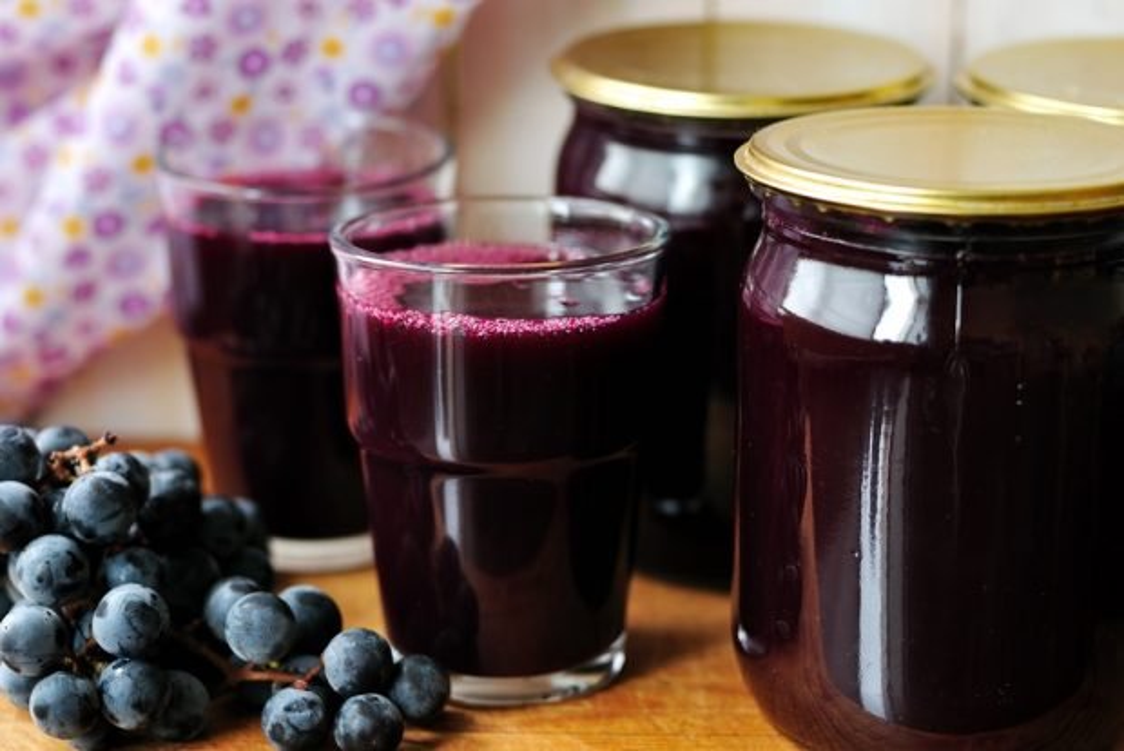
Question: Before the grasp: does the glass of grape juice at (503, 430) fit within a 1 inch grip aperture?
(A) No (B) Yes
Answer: (A) No

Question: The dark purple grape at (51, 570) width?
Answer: 0.7 inches.

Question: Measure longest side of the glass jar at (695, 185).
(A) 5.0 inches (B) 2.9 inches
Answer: (A) 5.0 inches

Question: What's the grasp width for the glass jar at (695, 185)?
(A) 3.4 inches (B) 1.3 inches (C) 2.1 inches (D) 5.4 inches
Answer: (A) 3.4 inches

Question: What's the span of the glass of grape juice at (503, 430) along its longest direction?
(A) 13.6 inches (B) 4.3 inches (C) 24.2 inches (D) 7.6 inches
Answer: (B) 4.3 inches

